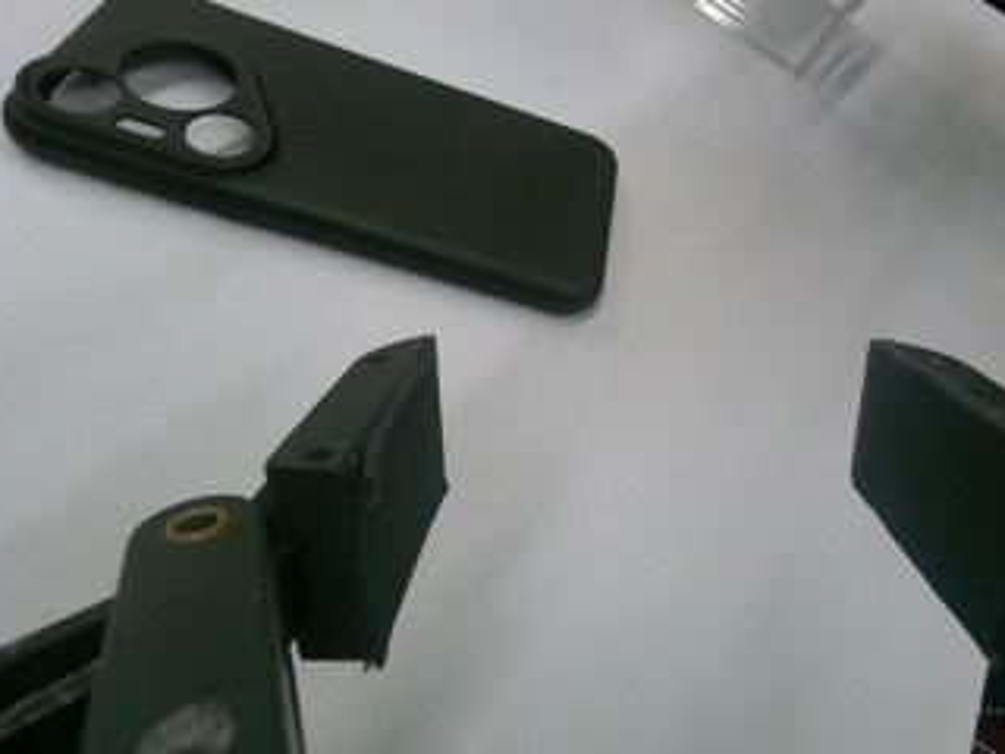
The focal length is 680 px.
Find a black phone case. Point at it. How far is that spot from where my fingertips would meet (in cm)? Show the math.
Where the fingertips would meet: pixel (643, 416), depth: about 11.2 cm
Black phone case: pixel (394, 168), depth: about 20.1 cm
Forward = object depth - fingertip depth = 20.1 - 11.2 = 8.9 cm
Right of the fingertips: about -6.5 cm
Down from the fingertips: about -6.8 cm
Straight-line distance = sqrt(forward^2 + right^2 + down^2) = sqrt(8.9^2 + (-6.5)^2 + (-6.8)^2) = 12.9 cm
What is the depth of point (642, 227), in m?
0.235
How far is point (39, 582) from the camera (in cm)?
13.0
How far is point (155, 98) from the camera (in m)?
0.194
